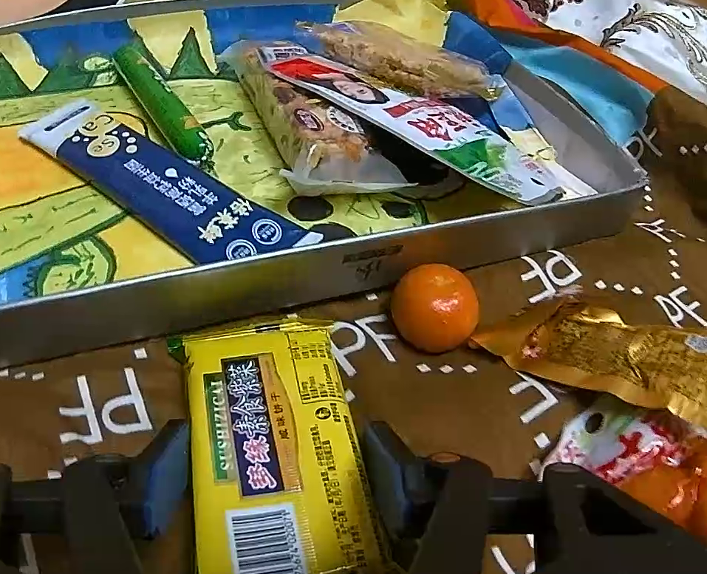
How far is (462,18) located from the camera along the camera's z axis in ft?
1.198

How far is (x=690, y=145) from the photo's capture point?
285mm

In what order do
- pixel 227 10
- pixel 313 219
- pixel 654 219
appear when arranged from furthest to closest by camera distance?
1. pixel 227 10
2. pixel 654 219
3. pixel 313 219

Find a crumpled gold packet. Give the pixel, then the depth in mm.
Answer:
(620,357), 180 mm

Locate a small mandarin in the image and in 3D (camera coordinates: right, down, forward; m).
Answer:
[436,306], at (0.031, 0.007, 0.201)

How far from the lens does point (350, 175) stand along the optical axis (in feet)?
0.783

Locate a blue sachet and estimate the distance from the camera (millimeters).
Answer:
(162, 191), 227 millimeters

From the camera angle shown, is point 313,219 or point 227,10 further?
point 227,10

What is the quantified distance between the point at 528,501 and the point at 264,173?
205mm

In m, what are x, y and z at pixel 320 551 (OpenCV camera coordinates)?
(-0.006, 0.064, 0.122)

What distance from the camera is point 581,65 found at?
344 mm

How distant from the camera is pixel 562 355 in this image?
195mm

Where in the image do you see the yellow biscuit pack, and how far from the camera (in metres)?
[284, 457], 0.136 metres

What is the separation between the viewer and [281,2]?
356 mm

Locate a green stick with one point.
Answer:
(162, 103)

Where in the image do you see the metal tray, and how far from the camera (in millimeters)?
(155,302), 172 millimeters

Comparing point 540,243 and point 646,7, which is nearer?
point 540,243

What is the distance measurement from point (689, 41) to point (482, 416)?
404 millimetres

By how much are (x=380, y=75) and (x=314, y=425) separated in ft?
0.757

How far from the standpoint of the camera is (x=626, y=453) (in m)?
0.155

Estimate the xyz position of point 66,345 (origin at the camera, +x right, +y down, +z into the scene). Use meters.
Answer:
(-0.098, 0.020, 0.168)

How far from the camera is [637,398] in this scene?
0.164 m

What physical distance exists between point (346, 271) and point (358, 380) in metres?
0.041
